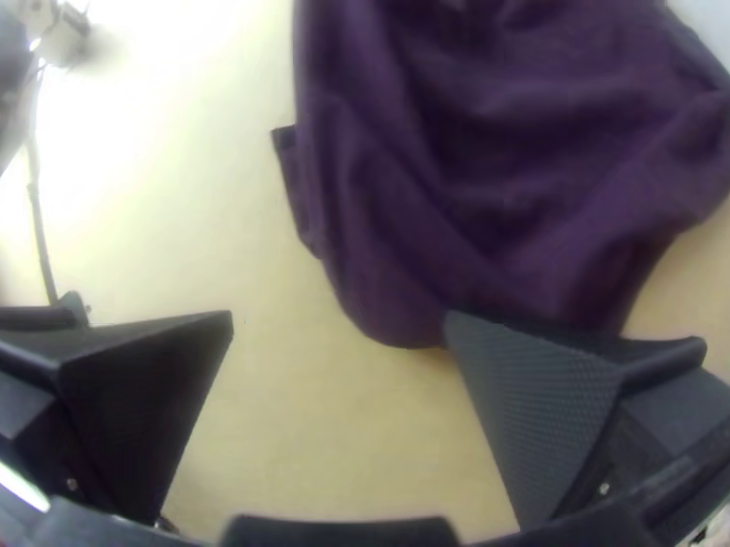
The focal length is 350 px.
1. What's the range from the camera to the spot at pixel (123,277)?
approximately 22.6 centimetres
2. At what distance from the camera does the spot at pixel (539,499) appear?
approximately 6.1 centimetres
3. What depth does the camera see the spot at pixel (171,48) at?
approximately 23.0 centimetres
4. Measure how far the spot at pixel (123,277) and the spot at pixel (532,46) are from each other.
approximately 36.9 centimetres
